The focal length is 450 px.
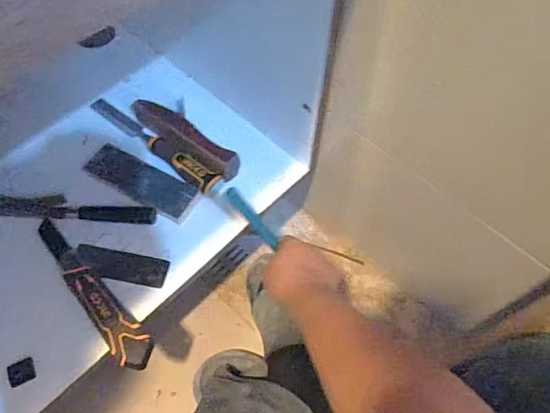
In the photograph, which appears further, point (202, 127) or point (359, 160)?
point (202, 127)

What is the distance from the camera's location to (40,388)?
0.572m

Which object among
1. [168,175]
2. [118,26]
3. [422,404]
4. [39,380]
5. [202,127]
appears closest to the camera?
[422,404]

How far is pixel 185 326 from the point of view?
766mm

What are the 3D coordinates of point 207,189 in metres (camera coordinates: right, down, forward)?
(-0.102, -0.026, 0.684)

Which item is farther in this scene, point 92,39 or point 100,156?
point 92,39

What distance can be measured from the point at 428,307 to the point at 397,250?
0.111 metres

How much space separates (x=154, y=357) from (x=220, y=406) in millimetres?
162

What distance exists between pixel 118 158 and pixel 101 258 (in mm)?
164

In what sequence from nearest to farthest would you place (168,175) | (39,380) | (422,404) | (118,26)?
(422,404) → (39,380) → (168,175) → (118,26)

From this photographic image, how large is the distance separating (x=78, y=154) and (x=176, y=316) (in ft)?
1.018

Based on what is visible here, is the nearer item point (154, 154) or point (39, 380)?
point (39, 380)

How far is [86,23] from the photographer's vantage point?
816 millimetres

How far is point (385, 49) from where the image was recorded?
0.485 meters

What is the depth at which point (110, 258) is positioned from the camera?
65.4 centimetres

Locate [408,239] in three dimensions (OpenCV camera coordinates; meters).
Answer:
(0.228, 0.056, 0.773)

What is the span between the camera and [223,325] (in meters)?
0.769

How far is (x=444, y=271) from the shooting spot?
746 millimetres

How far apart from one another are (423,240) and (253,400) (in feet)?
1.212

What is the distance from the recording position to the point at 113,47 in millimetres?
856

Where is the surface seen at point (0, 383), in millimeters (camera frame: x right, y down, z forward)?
(-341, 220, 565)

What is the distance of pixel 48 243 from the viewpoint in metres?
0.644

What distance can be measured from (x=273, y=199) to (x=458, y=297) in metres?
0.353
